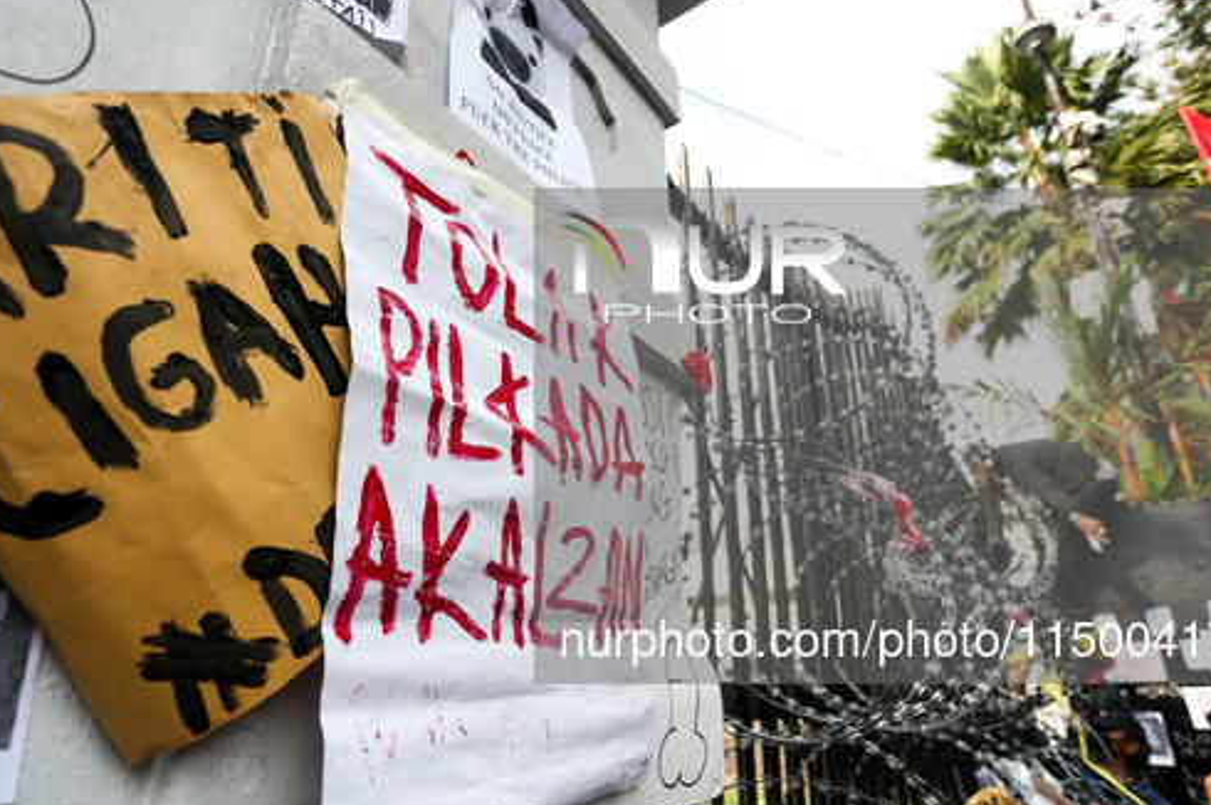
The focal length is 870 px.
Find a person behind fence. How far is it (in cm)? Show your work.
Location: (1063, 482)
Endpoints: (1002, 445), (1108, 509)
Size in pixels = √((1108 - 1002)² + (509 - 445)²) = 124 px
True size ≈ 60.0 cm
Depth = focal length × true size / size in pixels = 870 × 60.0 / 124 = 421.0 cm
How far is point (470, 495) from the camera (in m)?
1.52
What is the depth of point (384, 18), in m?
1.66
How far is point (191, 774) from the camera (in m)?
1.21
